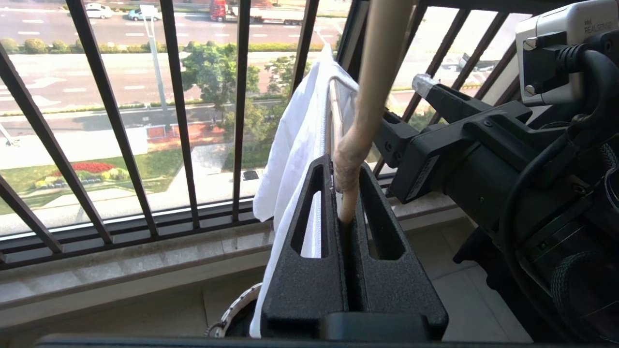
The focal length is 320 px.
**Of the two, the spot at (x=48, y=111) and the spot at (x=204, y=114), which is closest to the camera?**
The spot at (x=48, y=111).

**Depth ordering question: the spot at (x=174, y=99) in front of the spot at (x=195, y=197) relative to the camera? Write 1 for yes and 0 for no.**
1

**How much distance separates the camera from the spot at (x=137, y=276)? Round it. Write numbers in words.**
One hundred five centimetres.

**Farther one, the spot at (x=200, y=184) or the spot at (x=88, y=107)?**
The spot at (x=200, y=184).

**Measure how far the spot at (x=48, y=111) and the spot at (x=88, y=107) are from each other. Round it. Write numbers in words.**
Eight centimetres.

